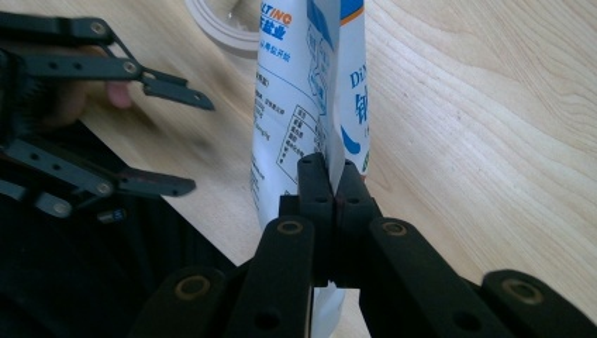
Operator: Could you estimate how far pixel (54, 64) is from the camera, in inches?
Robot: 5.7 inches
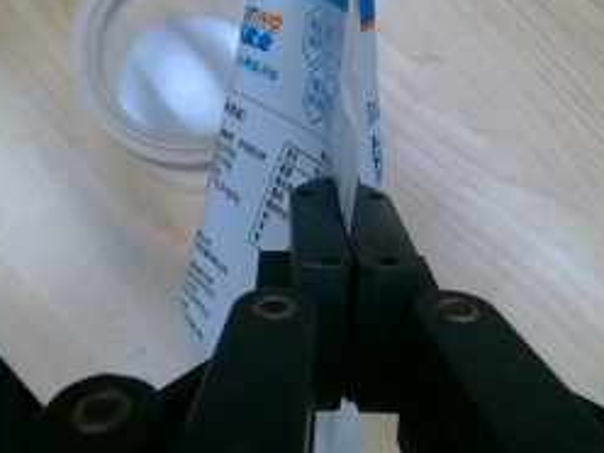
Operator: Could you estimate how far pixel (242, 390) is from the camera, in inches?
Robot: 2.3 inches
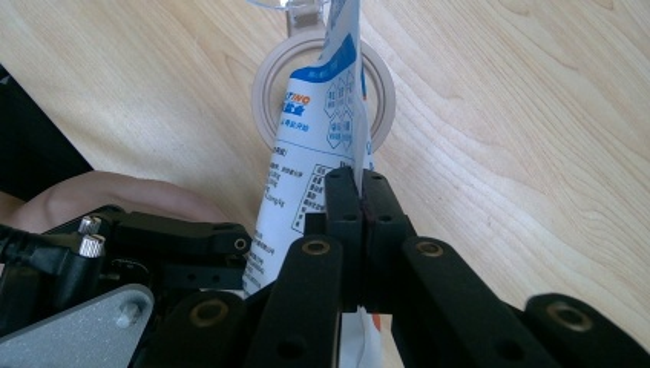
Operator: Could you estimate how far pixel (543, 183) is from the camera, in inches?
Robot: 11.2 inches
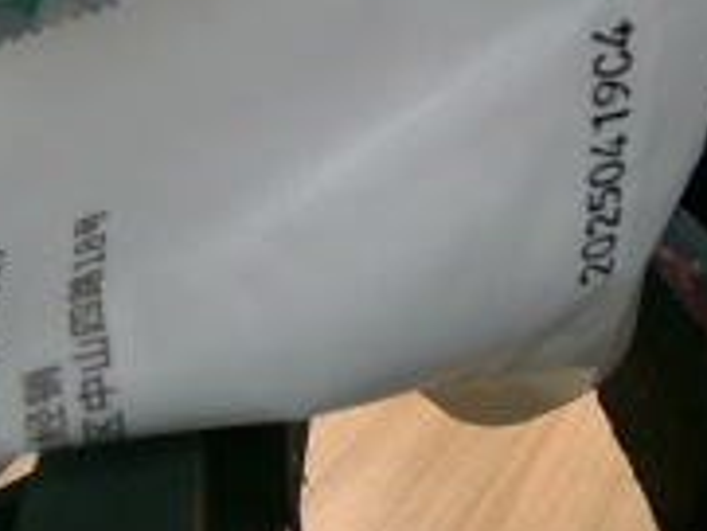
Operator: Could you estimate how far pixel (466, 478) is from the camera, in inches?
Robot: 10.6 inches
